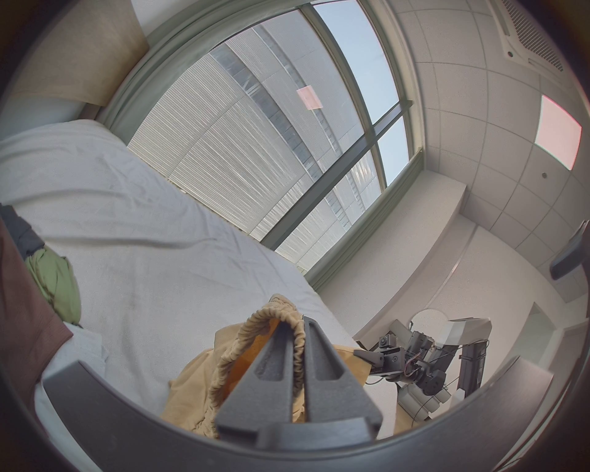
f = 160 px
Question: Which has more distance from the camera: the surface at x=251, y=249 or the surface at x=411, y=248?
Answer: The surface at x=411, y=248.

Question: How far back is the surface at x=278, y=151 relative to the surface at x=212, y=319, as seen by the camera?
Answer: Approx. 32.0in.

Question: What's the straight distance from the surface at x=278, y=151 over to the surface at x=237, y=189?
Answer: Approx. 17.2in.

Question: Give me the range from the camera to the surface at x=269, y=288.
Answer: Approx. 29.1in.

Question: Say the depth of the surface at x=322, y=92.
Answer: Approx. 41.1in.

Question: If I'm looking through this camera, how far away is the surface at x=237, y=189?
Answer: Approx. 44.5in.

